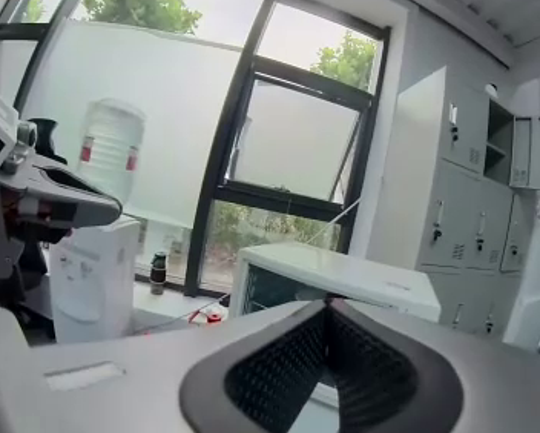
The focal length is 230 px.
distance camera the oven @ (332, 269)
I'd estimate 18.0 inches.

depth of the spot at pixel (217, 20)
It's about 50.6 inches away.

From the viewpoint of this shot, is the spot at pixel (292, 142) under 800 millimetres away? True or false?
false

